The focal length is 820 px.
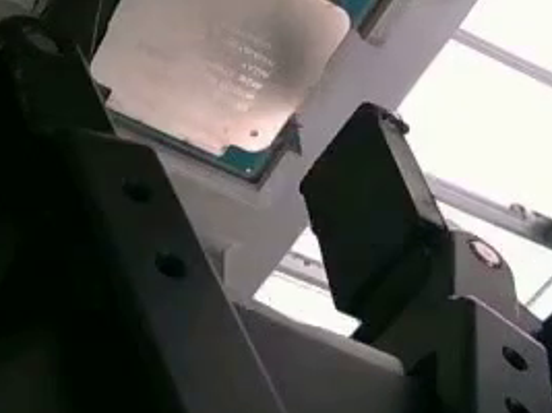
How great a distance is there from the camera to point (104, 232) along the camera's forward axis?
77 mm

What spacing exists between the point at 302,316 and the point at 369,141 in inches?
4.20

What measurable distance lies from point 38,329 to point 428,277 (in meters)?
0.061

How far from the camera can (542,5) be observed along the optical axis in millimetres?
186

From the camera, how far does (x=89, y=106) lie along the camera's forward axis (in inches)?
3.89

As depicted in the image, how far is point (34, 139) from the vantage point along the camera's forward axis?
9.0cm

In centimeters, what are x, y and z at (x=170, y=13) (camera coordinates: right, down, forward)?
(-2.1, -3.8, 15.7)

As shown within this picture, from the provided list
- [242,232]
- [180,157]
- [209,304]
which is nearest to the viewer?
[209,304]

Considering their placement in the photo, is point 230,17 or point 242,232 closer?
point 230,17

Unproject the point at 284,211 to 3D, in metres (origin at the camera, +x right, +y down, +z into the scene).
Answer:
(0.002, 0.001, 0.208)

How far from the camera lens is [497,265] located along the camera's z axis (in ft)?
0.410

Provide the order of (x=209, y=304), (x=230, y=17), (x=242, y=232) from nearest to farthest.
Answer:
1. (x=209, y=304)
2. (x=230, y=17)
3. (x=242, y=232)

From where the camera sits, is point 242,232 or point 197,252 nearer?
point 197,252

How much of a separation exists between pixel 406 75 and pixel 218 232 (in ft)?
0.204

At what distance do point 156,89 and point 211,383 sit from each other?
109 mm

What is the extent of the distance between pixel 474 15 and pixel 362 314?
0.089 metres

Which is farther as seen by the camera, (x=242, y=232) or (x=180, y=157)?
(x=242, y=232)

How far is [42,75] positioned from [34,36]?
0.41 inches

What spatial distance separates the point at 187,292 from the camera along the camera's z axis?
0.251 ft

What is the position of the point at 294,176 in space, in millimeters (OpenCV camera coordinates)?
(4, -8, 201)

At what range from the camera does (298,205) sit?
20.7 centimetres

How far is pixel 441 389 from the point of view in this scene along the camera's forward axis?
9.3 centimetres

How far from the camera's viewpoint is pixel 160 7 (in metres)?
0.157
